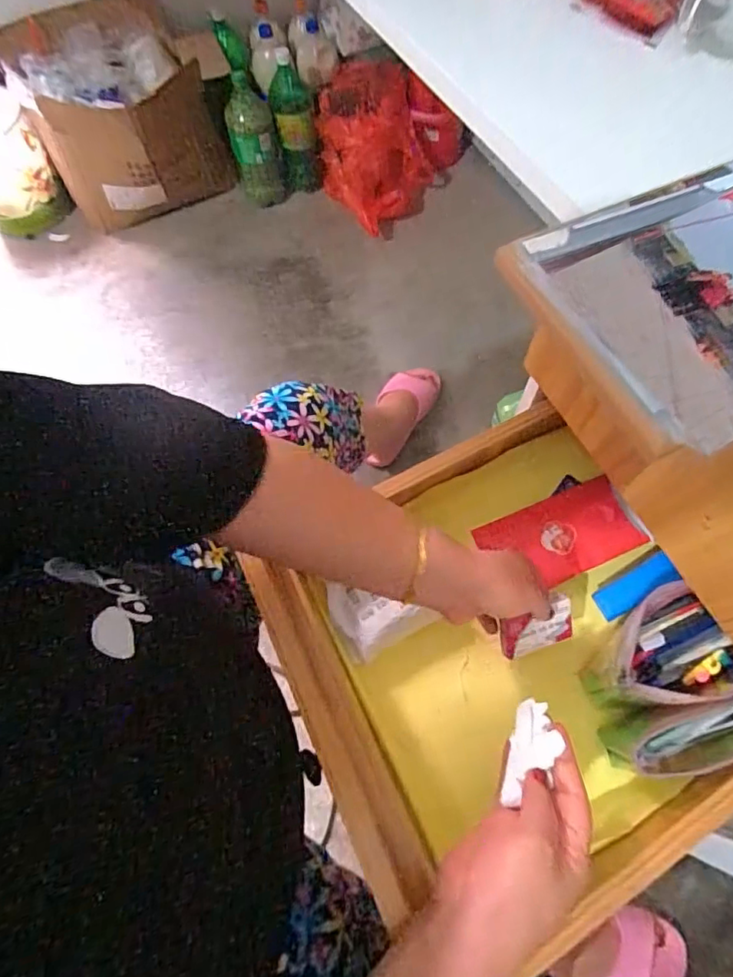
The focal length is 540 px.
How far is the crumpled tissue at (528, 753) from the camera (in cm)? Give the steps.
Edge pixels: (543, 702), (514, 808)
True size ≈ 7.8 cm
Size in pixels = sqrt((543 - 514)^2 + (808 - 702)^2) = 110 px
Depth = focal length * true size / size in pixels = 540 * 7.8 / 110 = 38.3 cm
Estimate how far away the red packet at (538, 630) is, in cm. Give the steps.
Edge pixels: (500, 644), (571, 611)
True size ≈ 6.9 cm
Size in pixels = sqrt((571 - 500)^2 + (644 - 611)^2) = 78 px
Depth = focal length * true size / size in pixels = 540 * 6.9 / 78 = 47.8 cm
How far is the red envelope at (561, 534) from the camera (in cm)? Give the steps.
Edge pixels: (478, 547), (612, 488)
True size ≈ 15.3 cm
Size in pixels = sqrt((612 - 478)^2 + (547 - 488)^2) = 146 px
Depth = focal length * true size / size in pixels = 540 * 15.3 / 146 = 56.6 cm
